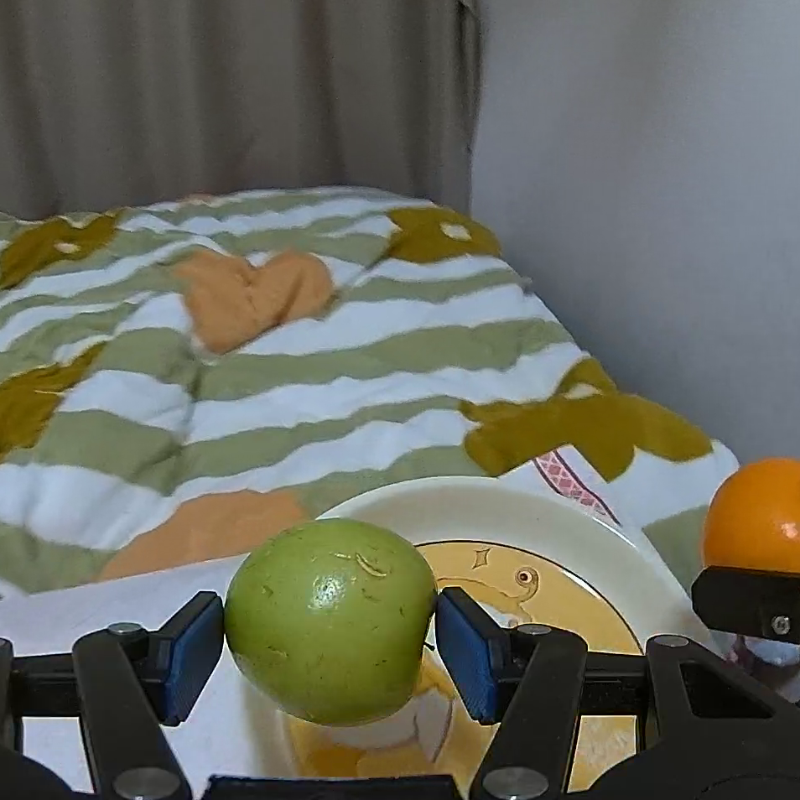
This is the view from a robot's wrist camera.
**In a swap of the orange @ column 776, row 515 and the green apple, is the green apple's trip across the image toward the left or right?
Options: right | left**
right

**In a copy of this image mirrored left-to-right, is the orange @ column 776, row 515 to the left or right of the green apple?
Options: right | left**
left

